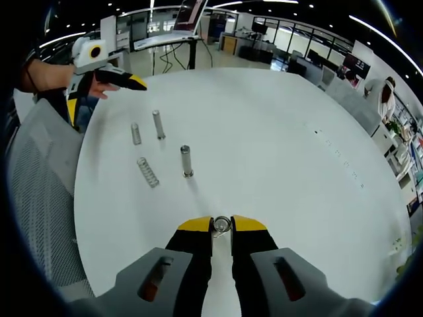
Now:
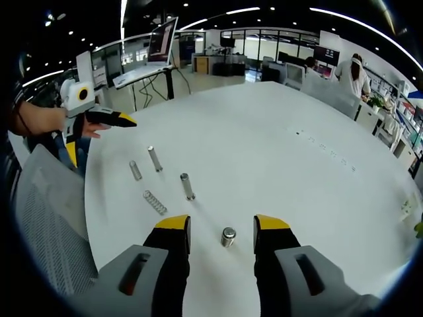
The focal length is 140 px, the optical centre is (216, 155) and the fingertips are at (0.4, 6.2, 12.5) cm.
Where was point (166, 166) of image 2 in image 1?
[169, 134]
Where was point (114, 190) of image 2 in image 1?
[110, 152]
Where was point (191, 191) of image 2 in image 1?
[190, 167]
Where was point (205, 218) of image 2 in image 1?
[199, 201]
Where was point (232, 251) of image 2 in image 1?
[219, 244]
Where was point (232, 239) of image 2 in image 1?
[223, 232]
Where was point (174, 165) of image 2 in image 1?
[178, 135]
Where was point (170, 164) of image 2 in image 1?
[174, 133]
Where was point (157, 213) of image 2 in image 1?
[148, 185]
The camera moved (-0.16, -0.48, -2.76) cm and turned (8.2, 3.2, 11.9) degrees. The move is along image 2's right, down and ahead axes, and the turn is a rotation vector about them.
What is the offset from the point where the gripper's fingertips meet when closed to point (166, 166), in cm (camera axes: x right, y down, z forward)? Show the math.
In image 1: (169, 134)
Lens distortion: small
Without the rotation = (169, 134) rotated by (-8.2, -3.2, -11.9) degrees = (159, 165)
Disparity in x = 159 - 166 = -7 px, too small to triangulate
Depth ~ 28.1 cm
Right of the camera ~ -10.7 cm
Down from the camera ~ 2.2 cm
Offset = (right, down, depth) - fingertips = (-10.7, 2.2, 28.1) - (0.4, 6.2, 12.5) = (-11.1, -4.0, 15.6) cm
If I closed now, would that point be between the fingertips? no
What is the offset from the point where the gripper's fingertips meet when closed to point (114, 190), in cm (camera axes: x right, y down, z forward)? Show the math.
In image 1: (110, 152)
Lens distortion: significant, but it mostly cancels in the depth
Without the rotation = (110, 152) rotated by (-8.2, -3.2, -11.9) degrees = (99, 197)
Disparity in x = 99 - 114 = -15 px
Pixels from centre = 99 - 216 = -117 px
Depth = (focal length * move right - pixels from centre * move ahead) / disparity = (140 * (-0.16) - (-117) * (-2.76)) / (-15) = (-22.4 - 322.92) / (-15) = -345.32 / (-15) = 23.0 cm
Right of the camera ~ -21.5 cm
Down from the camera ~ 7.3 cm
Offset = (right, down, depth) - fingertips = (-21.5, 7.3, 23.0) - (0.4, 6.2, 12.5) = (-21.9, 1.1, 10.5) cm
If I closed now, would that point be between the fingertips? no
